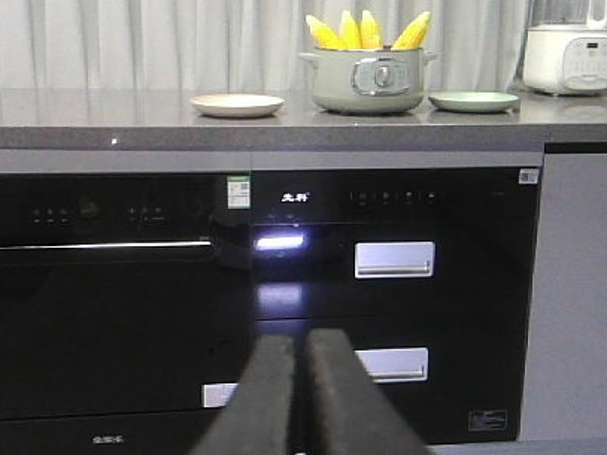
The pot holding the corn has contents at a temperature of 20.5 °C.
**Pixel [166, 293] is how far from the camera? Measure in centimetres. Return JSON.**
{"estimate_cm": 146}

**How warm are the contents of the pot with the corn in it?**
The contents of the pot are at 20.5 °C.

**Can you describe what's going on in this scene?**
This looks like a kitchen setup with glossy black built-in appliances under a grey-brown countertop. On the counter are a pot with yellow corn sticking out, two shallow plates and a white appliance at the right, with pale curtains behind. A dark, blurry gripper pokes into view at the bottom.

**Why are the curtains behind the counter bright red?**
They aren't red; the curtains are a pale whitish grey.

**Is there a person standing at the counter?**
No, nobody is visible in the photo.

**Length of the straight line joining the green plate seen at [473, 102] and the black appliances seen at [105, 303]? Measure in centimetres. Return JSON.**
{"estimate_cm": 86}

